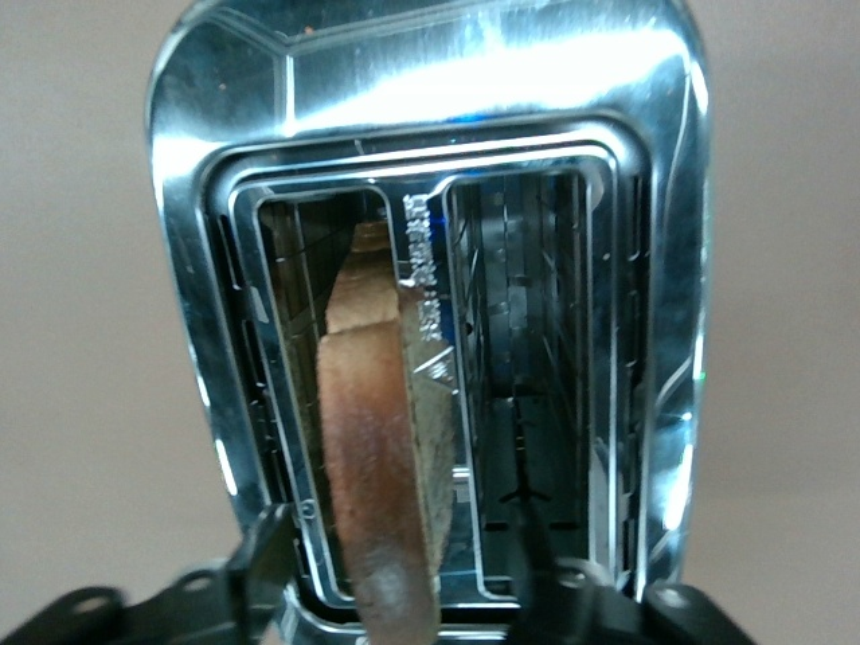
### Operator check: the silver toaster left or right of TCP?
right

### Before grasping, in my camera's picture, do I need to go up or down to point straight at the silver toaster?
up

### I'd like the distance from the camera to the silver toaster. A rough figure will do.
about 13 cm

